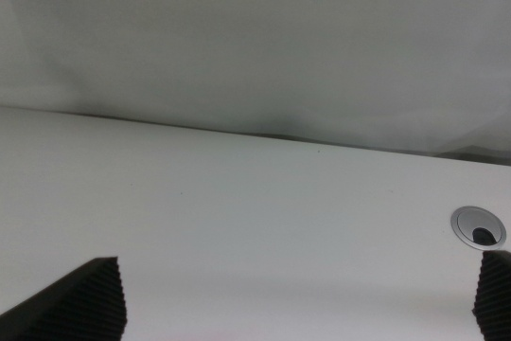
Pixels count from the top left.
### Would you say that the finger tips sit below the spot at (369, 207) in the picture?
yep

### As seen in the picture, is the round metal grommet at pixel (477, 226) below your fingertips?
nope

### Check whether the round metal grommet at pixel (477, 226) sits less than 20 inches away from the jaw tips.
yep

